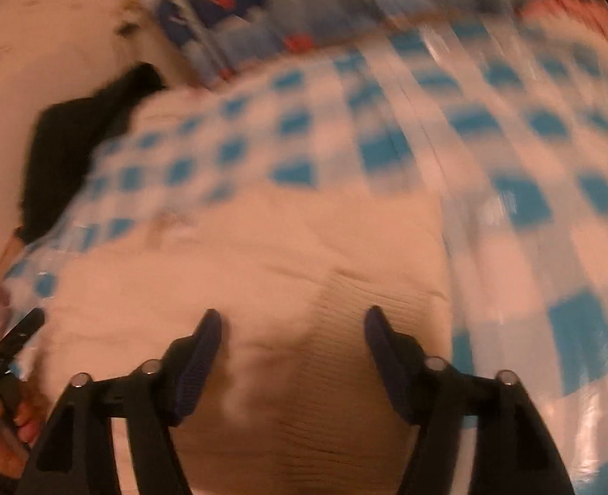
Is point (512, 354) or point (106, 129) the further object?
point (106, 129)

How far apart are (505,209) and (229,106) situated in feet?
1.329

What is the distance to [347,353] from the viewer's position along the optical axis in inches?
4.09

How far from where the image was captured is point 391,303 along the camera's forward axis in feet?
0.369

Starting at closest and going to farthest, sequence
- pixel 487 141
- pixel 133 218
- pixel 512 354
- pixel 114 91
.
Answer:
pixel 512 354, pixel 487 141, pixel 133 218, pixel 114 91

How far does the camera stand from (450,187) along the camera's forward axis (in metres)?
0.182

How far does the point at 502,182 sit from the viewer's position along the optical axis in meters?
0.157

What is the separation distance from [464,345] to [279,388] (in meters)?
0.098

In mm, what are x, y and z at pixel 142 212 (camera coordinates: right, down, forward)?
(-254, -55, 363)

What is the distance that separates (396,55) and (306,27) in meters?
0.412

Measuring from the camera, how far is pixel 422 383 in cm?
6.7

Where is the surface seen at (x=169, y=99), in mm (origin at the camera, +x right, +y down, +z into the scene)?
(-341, -379, 540)

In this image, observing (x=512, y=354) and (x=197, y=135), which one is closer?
(x=512, y=354)

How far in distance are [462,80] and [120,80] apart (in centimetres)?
82.8

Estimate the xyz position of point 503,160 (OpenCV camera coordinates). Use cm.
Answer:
(16.6, -7.1, 16.5)

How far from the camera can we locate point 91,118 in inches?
19.42

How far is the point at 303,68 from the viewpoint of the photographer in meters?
0.339

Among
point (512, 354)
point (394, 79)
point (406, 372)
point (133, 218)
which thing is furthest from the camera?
point (133, 218)

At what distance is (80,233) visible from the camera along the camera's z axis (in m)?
0.379

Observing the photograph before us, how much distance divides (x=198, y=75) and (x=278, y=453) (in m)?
0.860

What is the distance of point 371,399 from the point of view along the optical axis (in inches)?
3.57

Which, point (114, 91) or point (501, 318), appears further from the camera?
point (114, 91)

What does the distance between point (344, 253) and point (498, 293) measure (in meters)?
0.095
